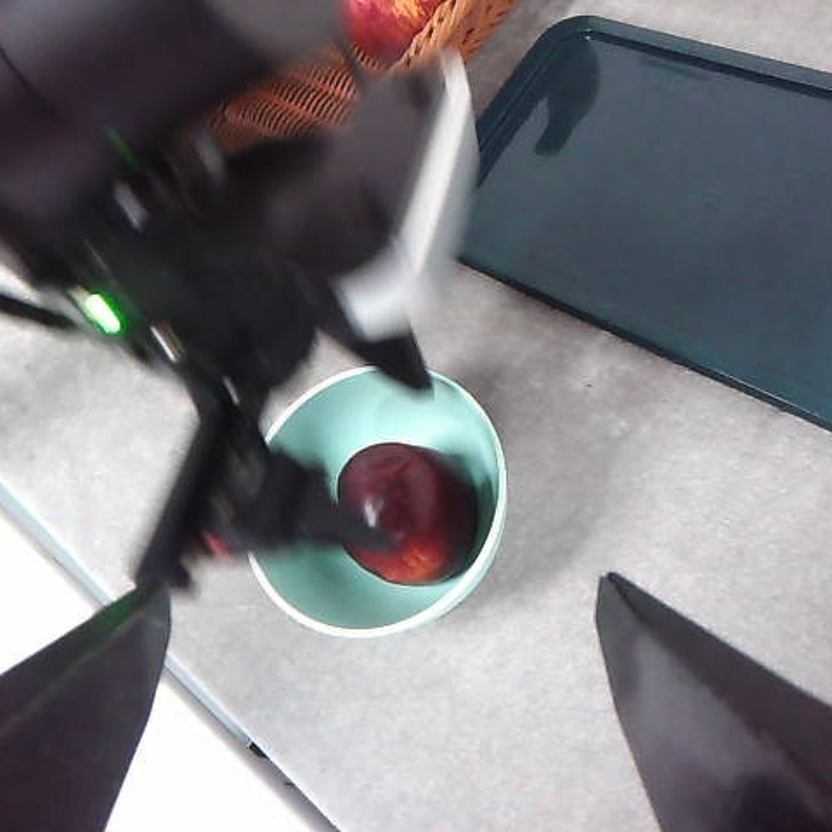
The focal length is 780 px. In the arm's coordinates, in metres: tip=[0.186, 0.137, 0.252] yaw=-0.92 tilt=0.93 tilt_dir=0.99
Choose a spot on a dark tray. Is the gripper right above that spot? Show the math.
Dark tray: at (713, 203)
Going straight down, the gripper lands at: (611, 739)
Error right in the image: about 0.079 m
Error up in the image: about 0.236 m
Image right, in the arm's axes = (cos(yaw), sin(yaw)) = (cos(-0.92), sin(-0.92)) = (0.606, -0.796)
Image up, in the arm's axes = (-sin(yaw), cos(yaw)) = (0.796, 0.606)
Move = error right * image right + error up * image up = 0.079 * (0.606, -0.796) + 0.236 * (0.796, 0.606) = (0.236, 0.080) m
New position = tip + move = (0.186, 0.137) + (0.236, 0.080) = (0.422, 0.217) m
Length of the move = sqrt(0.236^2 + 0.080^2) = 0.249 m
Lined up (within 0.02 m)? 0.249 >= 0.02, so no
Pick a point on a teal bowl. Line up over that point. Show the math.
Teal bowl: at (359, 408)
Going straight down, the gripper lands at: (611, 739)
Error right in the image: about -0.094 m
Error up in the image: about 0.147 m
Image right, in the arm's axes = (cos(yaw), sin(yaw)) = (cos(-0.92), sin(-0.92)) = (0.606, -0.796)
Image up, in the arm's axes = (-sin(yaw), cos(yaw)) = (0.796, 0.606)
Move = error right * image right + error up * image up = -0.094 * (0.606, -0.796) + 0.147 * (0.796, 0.606) = (0.060, 0.164) m
New position = tip + move = (0.186, 0.137) + (0.060, 0.164) = (0.246, 0.301) m
Length of the move = sqrt(0.060^2 + 0.164^2) = 0.175 m
Lined up before moving (within 0.02 m)? 0.175 >= 0.02, so no
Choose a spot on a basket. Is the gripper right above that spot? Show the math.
Basket: at (309, 96)
Going straight down, the gripper lands at: (611, 739)
Error right in the image: about -0.135 m
Error up in the image: about 0.379 m
Image right, in the arm's axes = (cos(yaw), sin(yaw)) = (cos(-0.92), sin(-0.92)) = (0.606, -0.796)
Image up, in the arm's axes = (-sin(yaw), cos(yaw)) = (0.796, 0.606)
Move = error right * image right + error up * image up = -0.135 * (0.606, -0.796) + 0.379 * (0.796, 0.606) = (0.220, 0.337) m
New position = tip + move = (0.186, 0.137) + (0.220, 0.337) = (0.406, 0.474) m
Length of the move = sqrt(0.220^2 + 0.337^2) = 0.402 m
Lined up (within 0.02 m)? 0.402 >= 0.02, so no
